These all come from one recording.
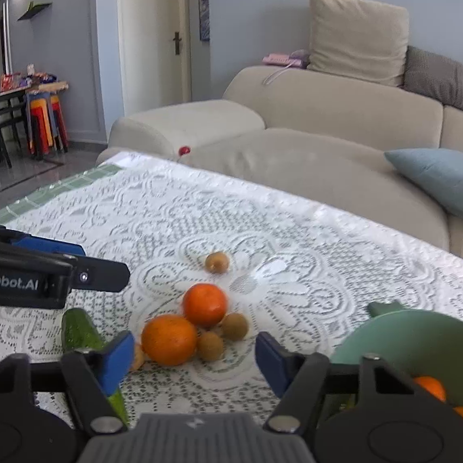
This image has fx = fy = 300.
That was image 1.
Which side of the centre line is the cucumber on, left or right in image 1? left
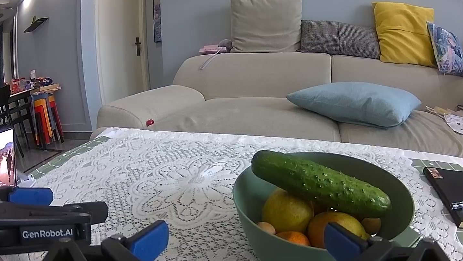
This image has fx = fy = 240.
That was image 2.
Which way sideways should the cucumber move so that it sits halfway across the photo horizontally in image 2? left
